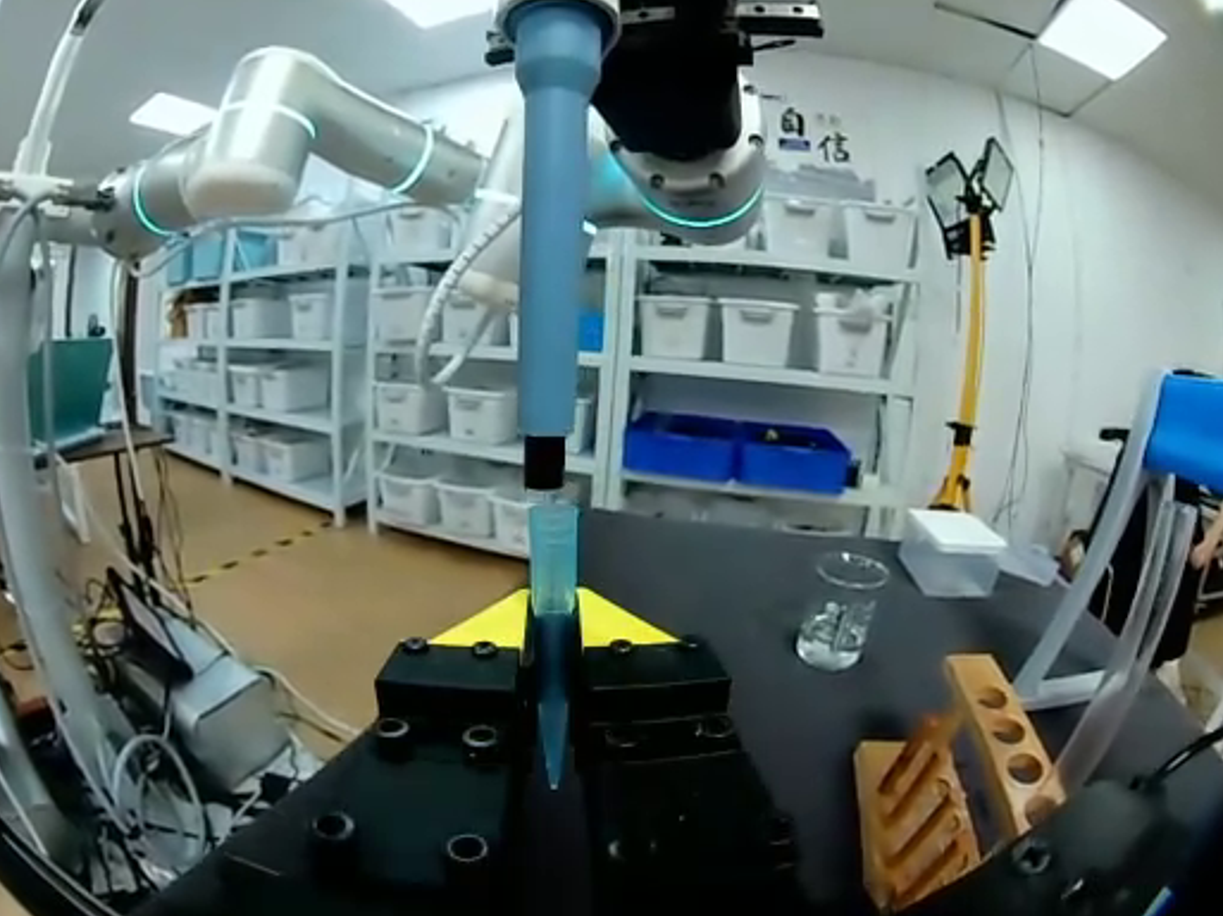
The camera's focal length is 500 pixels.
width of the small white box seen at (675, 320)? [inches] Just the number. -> 9.6
